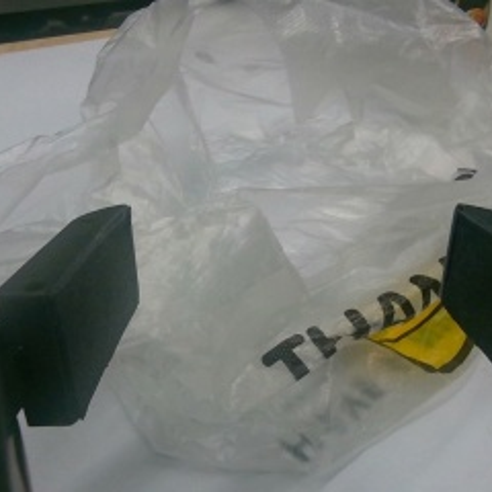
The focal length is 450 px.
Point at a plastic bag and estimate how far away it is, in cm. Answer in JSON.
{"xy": [288, 132], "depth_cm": 33.7}
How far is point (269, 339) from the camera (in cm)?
15.3
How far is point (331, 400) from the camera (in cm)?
20.9
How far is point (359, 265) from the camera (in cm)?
19.2
